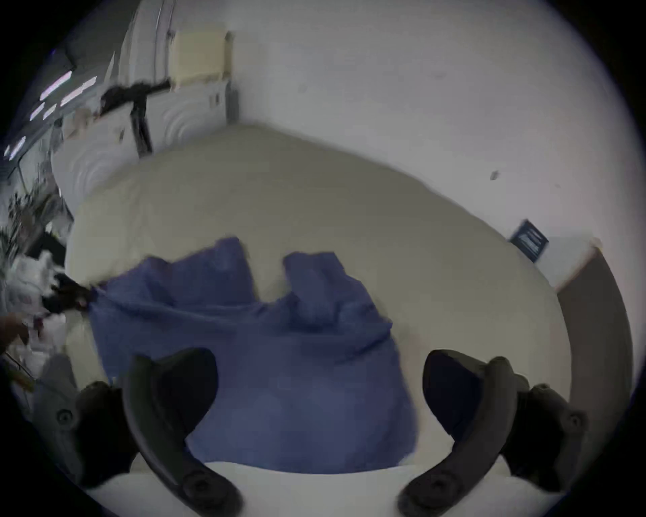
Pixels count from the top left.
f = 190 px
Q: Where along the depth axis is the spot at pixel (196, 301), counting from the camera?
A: about 0.237 m
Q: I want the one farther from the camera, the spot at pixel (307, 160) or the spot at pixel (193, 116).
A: the spot at pixel (193, 116)
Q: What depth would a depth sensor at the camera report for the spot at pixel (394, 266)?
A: about 0.344 m
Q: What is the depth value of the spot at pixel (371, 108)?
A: about 0.648 m
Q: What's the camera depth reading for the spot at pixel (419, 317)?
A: about 0.281 m
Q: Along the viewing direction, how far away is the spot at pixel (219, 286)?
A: about 0.257 m
